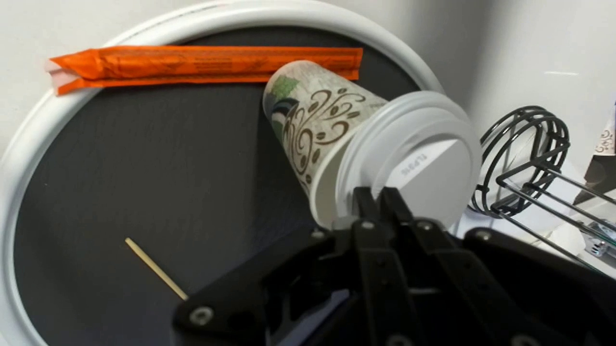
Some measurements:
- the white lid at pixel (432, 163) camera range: 0.169 meters
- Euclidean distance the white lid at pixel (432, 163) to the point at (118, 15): 0.216 meters
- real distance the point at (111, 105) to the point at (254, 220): 0.155 meters
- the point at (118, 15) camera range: 0.229 meters
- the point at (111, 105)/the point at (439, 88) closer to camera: the point at (111, 105)
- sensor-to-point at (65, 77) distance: 0.213 meters
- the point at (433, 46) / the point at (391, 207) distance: 0.252 meters
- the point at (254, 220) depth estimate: 0.334 meters
